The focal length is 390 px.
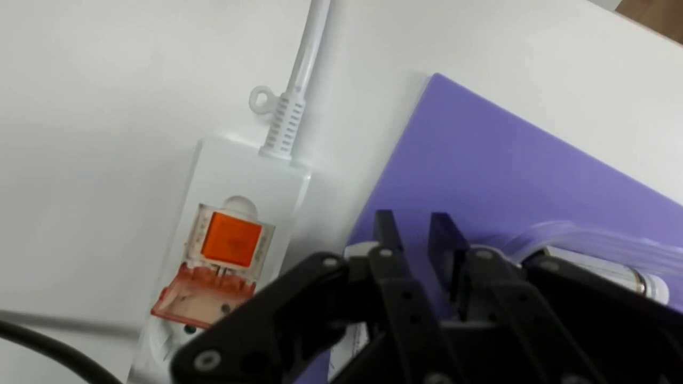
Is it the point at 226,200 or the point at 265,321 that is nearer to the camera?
the point at 265,321

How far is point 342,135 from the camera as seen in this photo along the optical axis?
0.202 m

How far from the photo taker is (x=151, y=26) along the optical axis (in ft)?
0.611

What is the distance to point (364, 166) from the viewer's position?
205 mm

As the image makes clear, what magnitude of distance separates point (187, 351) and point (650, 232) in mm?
251

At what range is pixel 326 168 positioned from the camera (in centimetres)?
20.4

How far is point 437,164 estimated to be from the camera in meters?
0.208

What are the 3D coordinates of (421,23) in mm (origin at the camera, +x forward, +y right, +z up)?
(197, 39, 86)

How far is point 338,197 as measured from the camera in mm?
207

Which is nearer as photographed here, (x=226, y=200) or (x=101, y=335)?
(x=226, y=200)

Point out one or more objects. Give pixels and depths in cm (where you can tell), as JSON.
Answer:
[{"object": "bottle", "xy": [342, 354]}, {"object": "white power strip", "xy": [251, 181], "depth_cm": 16.2}]

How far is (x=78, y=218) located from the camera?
0.197 meters

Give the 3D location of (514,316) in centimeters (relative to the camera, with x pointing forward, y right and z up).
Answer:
(9.2, 4.0, -2.9)

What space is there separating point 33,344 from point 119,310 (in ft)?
0.123

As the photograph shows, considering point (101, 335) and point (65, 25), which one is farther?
point (101, 335)

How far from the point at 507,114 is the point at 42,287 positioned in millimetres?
257

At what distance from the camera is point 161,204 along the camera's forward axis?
0.199 meters

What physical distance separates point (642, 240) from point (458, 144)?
0.123m
